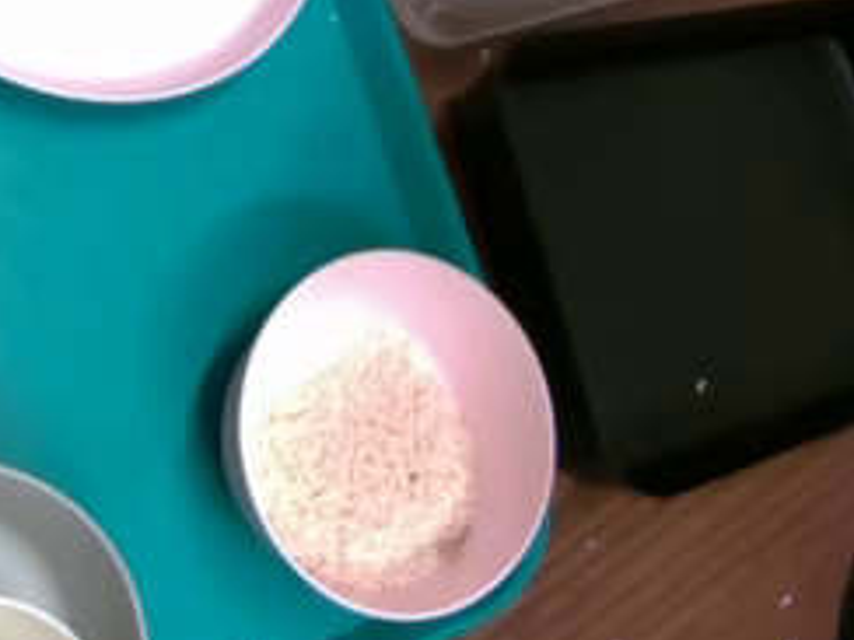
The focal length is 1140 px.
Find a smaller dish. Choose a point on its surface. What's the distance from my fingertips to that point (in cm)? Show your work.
Where the fingertips would meet: at (289, 579), depth ≈ 9.5 cm
Smaller dish: at (386, 302), depth ≈ 41.7 cm
Ahead = object depth - fingertip depth = 41.7 - 9.5 = 32.2 cm
Right of the fingertips ≈ 3.2 cm
Down from the fingertips ≈ 1.2 cm
Distance = sqrt(ahead^2 + right^2 + down^2) = sqrt(32.2^2 + 3.2^2 + 1.2^2) = 32.4 cm
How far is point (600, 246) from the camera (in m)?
0.490
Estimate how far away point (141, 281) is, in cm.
40.2
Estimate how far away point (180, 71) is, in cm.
41.9
